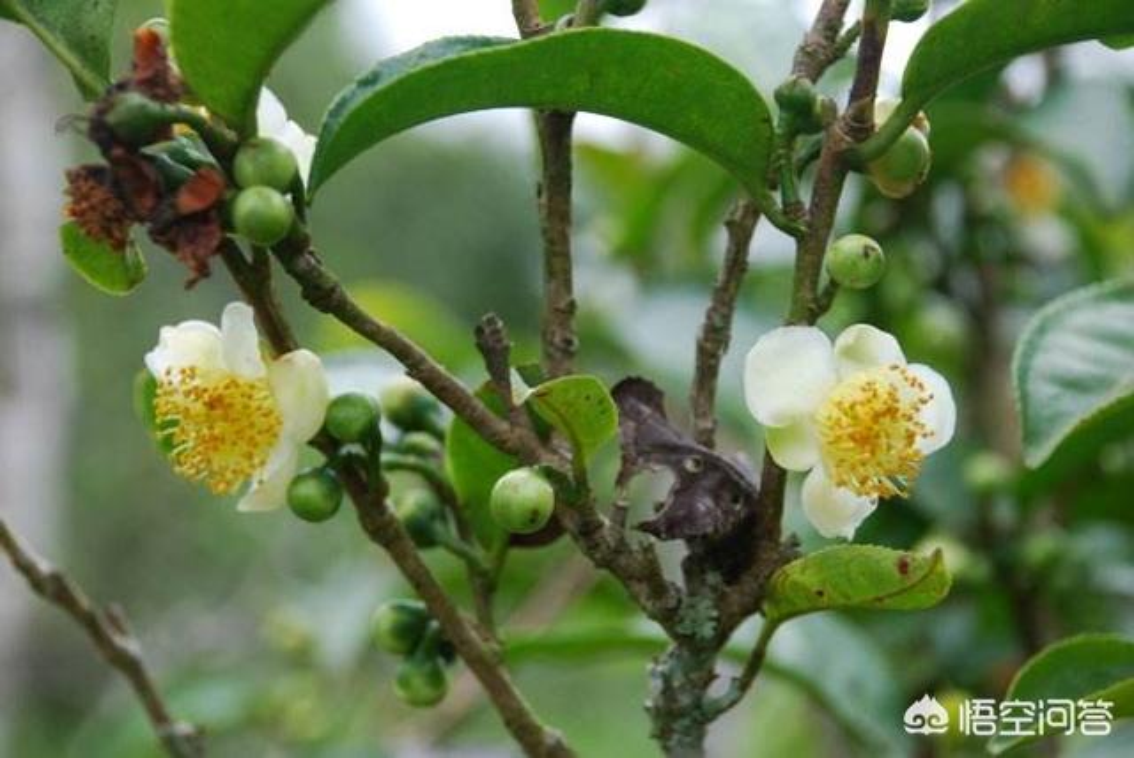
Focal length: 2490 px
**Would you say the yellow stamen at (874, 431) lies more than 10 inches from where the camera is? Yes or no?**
yes

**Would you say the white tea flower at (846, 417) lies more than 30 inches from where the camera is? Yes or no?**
no

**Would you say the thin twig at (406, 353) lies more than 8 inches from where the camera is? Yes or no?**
yes

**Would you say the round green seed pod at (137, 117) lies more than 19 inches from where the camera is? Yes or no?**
no

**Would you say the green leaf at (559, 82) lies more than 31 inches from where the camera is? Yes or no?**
no

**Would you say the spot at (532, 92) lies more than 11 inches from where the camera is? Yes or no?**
yes

